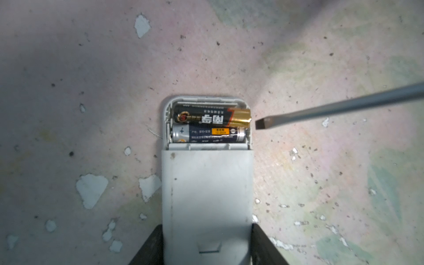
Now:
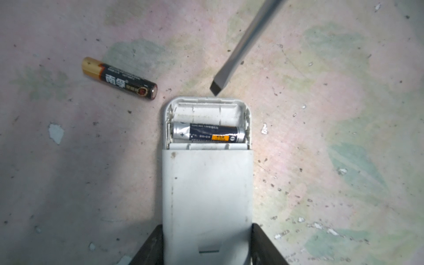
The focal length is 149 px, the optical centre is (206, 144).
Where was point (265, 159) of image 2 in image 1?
[316, 149]
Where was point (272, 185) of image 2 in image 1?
[312, 175]
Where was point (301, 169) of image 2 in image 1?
[340, 173]
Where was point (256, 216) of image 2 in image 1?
[287, 195]
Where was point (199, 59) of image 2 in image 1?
[297, 31]
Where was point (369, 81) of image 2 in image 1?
[423, 126]
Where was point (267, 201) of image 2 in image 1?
[302, 187]
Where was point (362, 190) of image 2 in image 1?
[381, 216]
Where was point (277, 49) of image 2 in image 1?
[364, 58]
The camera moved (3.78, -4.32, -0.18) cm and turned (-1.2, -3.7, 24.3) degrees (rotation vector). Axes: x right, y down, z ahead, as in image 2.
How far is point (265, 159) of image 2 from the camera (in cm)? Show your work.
Same point in image 1: (316, 149)
Lens distortion: small
With the camera's turn undone = (316, 149) rotated by (1.2, 3.7, -24.3) degrees = (323, 96)
Disparity in y = 96 - 159 = -63 px
Pixels from centre = 96 - 144 = -48 px
Depth = (focal length * move down - pixels from centre * move ahead) / disparity = (149 * (-4.32) - (-48) * (-0.18)) / (-63) = (-643.68 - 8.64) / (-63) = -652.32 / (-63) = 10.4 cm
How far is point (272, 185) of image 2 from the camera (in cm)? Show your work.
Same point in image 1: (312, 175)
Lens distortion: small
With the camera's turn undone = (312, 175) rotated by (1.2, 3.7, -24.3) degrees = (330, 123)
Disparity in y = 123 - 185 = -62 px
Pixels from centre = 123 - 144 = -21 px
Depth = (focal length * move down - pixels from centre * move ahead) / disparity = (149 * (-4.32) - (-21) * (-0.18)) / (-62) = (-643.68 - 3.78) / (-62) = -647.46 / (-62) = 10.4 cm
